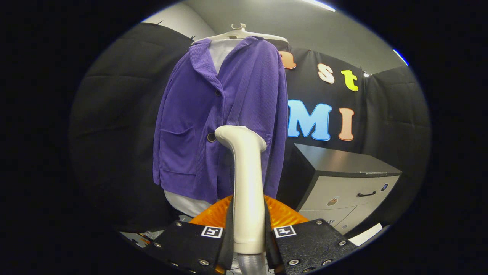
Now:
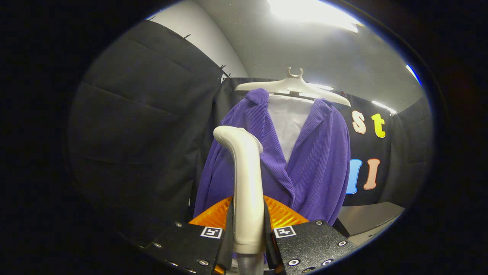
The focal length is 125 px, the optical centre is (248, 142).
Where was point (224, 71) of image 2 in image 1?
[194, 40]
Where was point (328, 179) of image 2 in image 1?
[257, 85]
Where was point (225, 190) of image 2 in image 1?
[174, 107]
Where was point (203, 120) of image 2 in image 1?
hidden
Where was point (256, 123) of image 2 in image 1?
[195, 56]
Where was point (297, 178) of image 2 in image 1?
[225, 84]
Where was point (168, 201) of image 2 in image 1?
[148, 160]
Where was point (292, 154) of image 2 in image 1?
[221, 69]
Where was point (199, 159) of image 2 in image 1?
hidden
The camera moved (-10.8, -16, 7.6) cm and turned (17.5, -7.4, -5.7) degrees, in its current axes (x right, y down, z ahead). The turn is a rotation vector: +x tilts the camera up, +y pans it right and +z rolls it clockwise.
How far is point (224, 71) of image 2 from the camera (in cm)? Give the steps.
Same point in image 1: (194, 40)
Lens distortion: too large to triangulate
Depth by eye ~ 116.9 cm
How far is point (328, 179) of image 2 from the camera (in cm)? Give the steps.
Same point in image 1: (257, 85)
Lens distortion: too large to triangulate
Depth by eye ~ 22.8 cm
